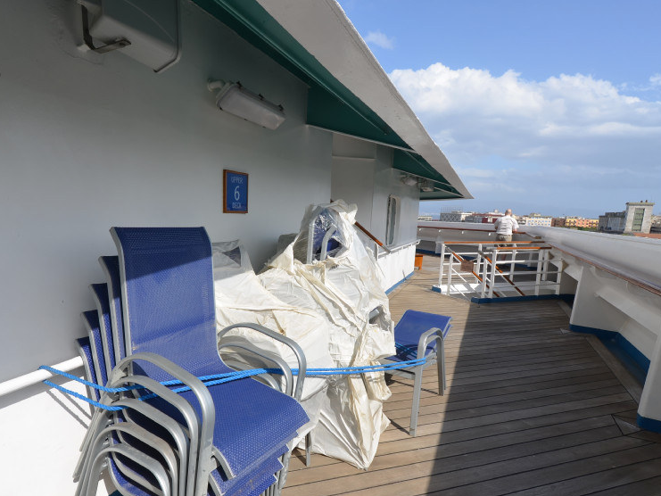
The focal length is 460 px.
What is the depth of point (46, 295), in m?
1.621
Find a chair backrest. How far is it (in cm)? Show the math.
Position in the image: (169, 295)
Edge pixels: (148, 227), (194, 374)
Apparent size = sqrt((194 - 148)^2 + (374 - 227)^2) = 154 px
Real size ≈ 56.8 cm
Depth = focal length * real size / apparent size = 460 * 56.8 / 154 = 169.7 cm
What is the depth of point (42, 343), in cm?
161.6
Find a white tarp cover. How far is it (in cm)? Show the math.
Position in the image: (319, 323)
Edge pixels: (286, 244), (372, 458)
Apparent size = sqrt((372 - 286)^2 + (458 - 244)^2) = 231 px
Real size ≈ 111.1 cm
Depth = focal length * real size / apparent size = 460 * 111.1 / 231 = 221.2 cm
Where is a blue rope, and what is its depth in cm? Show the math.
Position in the image: (217, 379)
Edge pixels: (47, 384), (425, 362)
Apparent size = sqrt((425 - 47)^2 + (384 - 362)^2) = 379 px
Real size ≈ 141.8 cm
Depth = focal length * real size / apparent size = 460 * 141.8 / 379 = 172.1 cm
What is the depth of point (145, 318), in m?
1.598
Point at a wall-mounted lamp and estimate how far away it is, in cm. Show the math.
Position in the image: (247, 104)
Edge pixels: (208, 85), (283, 121)
Apparent size = sqrt((283 - 208)^2 + (121 - 85)^2) = 83 px
Real size ≈ 45.2 cm
Depth = focal length * real size / apparent size = 460 * 45.2 / 83 = 250.5 cm
